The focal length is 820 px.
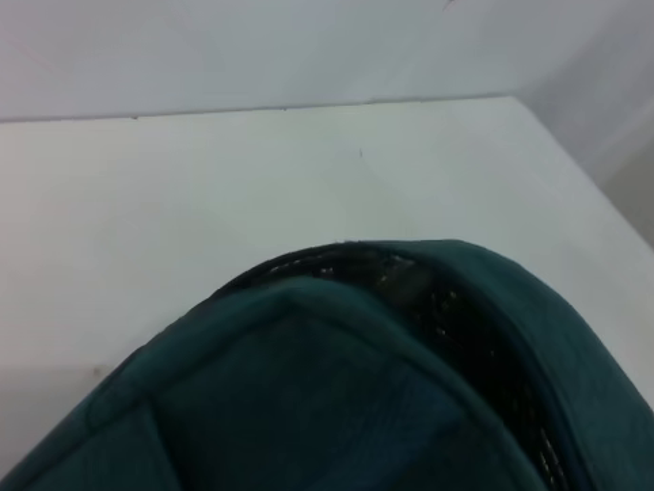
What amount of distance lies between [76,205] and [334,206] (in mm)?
189

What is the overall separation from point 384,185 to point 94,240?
0.259 meters

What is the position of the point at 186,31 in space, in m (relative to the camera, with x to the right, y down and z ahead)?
(-0.075, -0.114, 0.445)

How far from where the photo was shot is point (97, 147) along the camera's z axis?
0.454 metres

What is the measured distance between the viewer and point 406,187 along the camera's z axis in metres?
0.628

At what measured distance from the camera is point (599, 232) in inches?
31.12

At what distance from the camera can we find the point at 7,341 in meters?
0.346

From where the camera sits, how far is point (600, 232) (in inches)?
31.20

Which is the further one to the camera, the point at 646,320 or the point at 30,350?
the point at 646,320

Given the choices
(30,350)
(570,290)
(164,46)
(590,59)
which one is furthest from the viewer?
(590,59)

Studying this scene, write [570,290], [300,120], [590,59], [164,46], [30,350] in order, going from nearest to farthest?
[30,350], [164,46], [300,120], [570,290], [590,59]

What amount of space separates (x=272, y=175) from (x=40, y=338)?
216 mm

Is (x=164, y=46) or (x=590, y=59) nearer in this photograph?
(x=164, y=46)

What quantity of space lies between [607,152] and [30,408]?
1230 mm

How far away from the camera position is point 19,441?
321mm

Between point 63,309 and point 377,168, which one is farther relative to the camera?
point 377,168

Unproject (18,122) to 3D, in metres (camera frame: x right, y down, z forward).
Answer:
(-0.159, -0.063, 0.430)

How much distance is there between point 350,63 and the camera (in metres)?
0.585

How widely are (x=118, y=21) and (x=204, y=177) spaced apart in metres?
0.113

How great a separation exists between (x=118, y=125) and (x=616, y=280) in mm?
477

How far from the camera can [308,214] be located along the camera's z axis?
0.531 meters

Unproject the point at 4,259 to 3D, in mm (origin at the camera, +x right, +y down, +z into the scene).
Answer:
(-144, 6, 372)

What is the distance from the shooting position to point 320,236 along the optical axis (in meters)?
0.524
